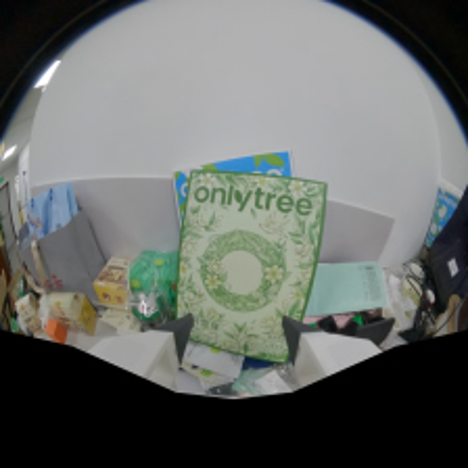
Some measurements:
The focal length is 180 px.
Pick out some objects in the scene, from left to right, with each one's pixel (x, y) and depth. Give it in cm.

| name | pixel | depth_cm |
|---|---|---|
| yellow box | [111, 283] | 30.8 |
| clear plastic bag | [274, 379] | 21.9 |

